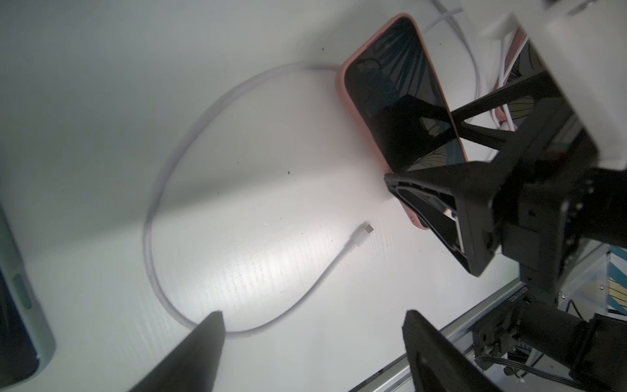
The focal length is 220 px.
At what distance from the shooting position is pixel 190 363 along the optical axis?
6.9 centimetres

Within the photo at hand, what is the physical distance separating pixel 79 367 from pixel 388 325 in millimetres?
269

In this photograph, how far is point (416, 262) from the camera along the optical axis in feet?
0.841

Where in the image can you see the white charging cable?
[148,236]

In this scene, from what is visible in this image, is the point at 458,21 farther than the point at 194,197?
Yes

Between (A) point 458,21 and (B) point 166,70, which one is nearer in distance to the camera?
(B) point 166,70

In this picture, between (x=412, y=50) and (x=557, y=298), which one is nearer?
(x=412, y=50)

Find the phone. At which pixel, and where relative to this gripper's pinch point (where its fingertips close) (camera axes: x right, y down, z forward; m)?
(397, 95), offset (0.066, -0.124, 0.077)

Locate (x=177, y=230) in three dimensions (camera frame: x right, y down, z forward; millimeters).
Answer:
(-101, 25, 163)

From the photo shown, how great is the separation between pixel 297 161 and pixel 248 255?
0.086 metres

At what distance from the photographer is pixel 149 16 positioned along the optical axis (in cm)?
14.4

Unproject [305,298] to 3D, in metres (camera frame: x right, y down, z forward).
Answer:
(-0.007, 0.092, 0.209)

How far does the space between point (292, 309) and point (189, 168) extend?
0.476 ft

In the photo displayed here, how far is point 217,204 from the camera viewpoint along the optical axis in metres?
0.172

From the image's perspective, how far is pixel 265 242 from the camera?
189 mm

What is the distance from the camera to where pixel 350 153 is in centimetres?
20.9

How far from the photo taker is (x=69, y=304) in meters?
0.144

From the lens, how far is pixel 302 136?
0.625ft

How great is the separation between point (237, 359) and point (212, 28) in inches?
9.80
